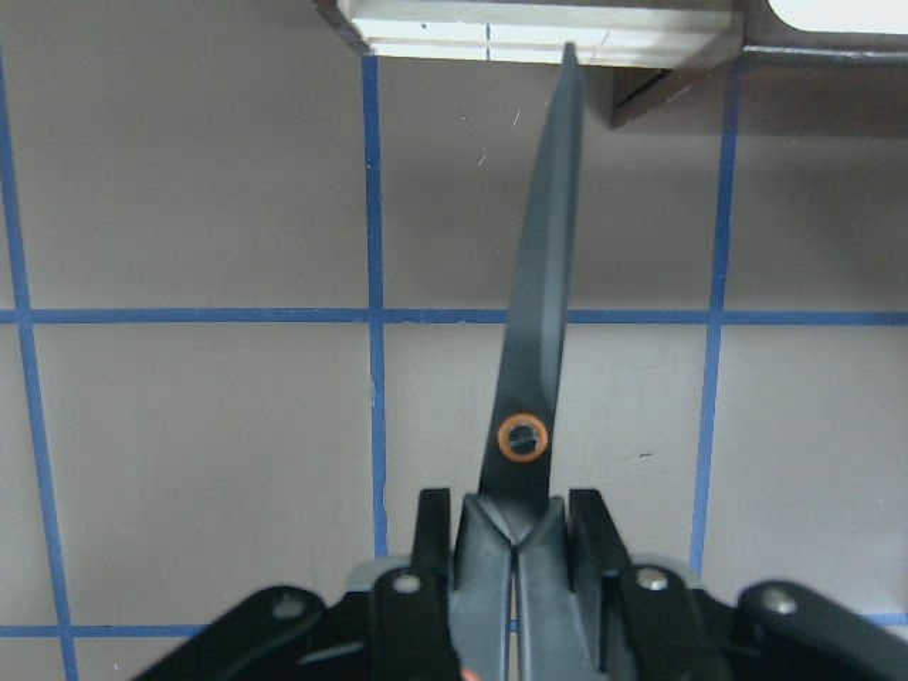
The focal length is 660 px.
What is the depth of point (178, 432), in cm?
46.1
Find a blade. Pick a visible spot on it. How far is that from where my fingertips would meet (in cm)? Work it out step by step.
Where the fingertips would meet: at (508, 577), depth ≈ 16.0 cm
Blade: at (512, 483), depth ≈ 14.2 cm
Ahead = object depth − fingertip depth = 14.2 − 16.0 = -1.8 cm
Right of the fingertips ≈ 0.0 cm
Down from the fingertips ≈ -2.7 cm
Total distance = √(ahead² + right² + down²) = √((-1.8)² + 0.0² + (-2.7)²) = 3.2 cm
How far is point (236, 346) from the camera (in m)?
0.456
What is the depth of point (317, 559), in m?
0.480
